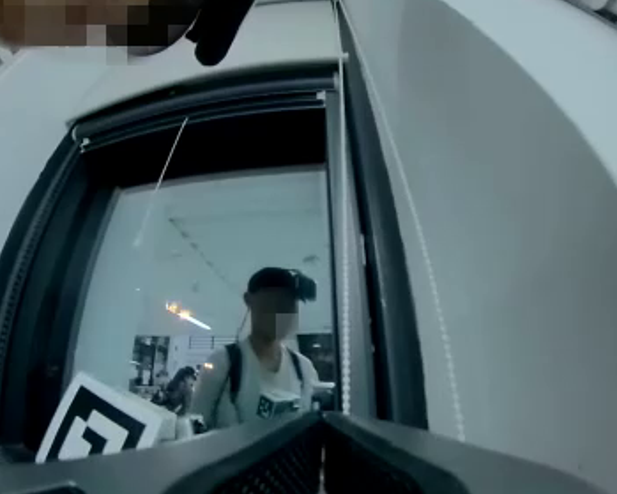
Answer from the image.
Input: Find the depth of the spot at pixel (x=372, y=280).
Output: 30.9 cm
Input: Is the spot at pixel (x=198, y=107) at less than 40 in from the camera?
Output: yes
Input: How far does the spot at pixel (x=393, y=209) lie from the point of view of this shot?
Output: 32.5 cm
